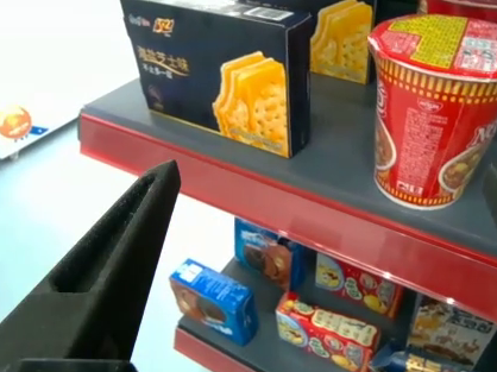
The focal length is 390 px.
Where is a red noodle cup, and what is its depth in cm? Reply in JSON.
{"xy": [450, 103], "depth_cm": 20.5}
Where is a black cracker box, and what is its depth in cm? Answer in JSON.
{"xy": [224, 68], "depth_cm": 30.3}
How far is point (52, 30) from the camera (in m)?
2.030
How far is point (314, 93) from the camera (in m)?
0.405
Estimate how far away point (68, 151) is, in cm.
201.8
